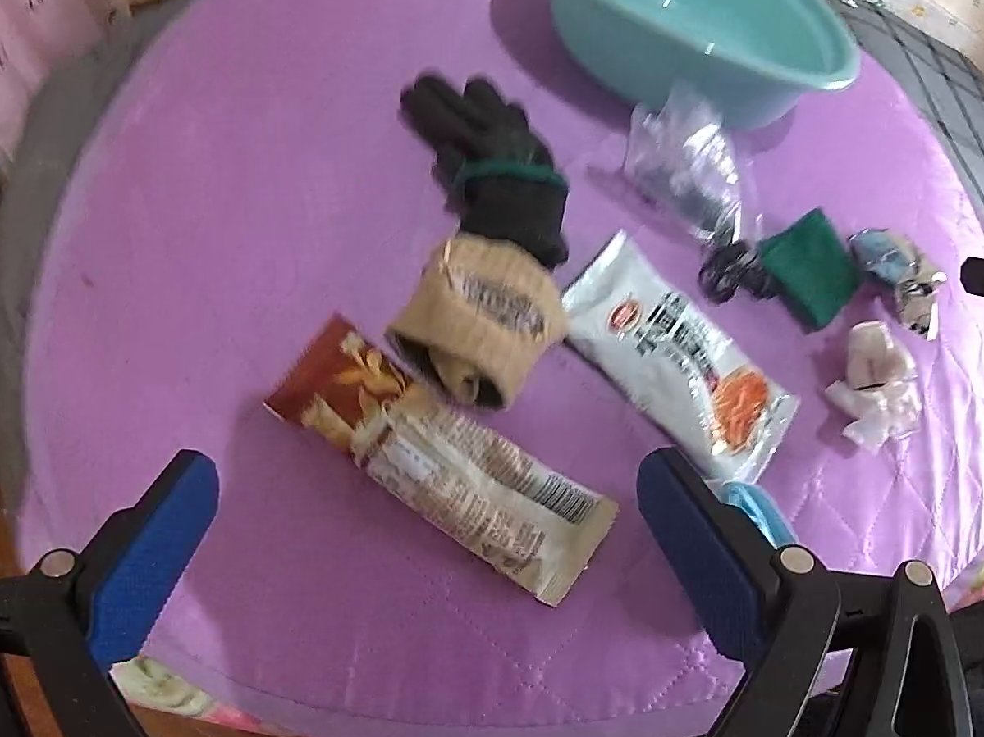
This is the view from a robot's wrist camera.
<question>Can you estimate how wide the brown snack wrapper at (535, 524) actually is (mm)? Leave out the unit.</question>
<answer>46</answer>
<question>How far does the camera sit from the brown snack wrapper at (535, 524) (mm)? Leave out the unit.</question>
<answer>202</answer>
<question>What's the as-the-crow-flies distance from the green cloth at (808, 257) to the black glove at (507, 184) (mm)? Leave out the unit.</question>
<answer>206</answer>
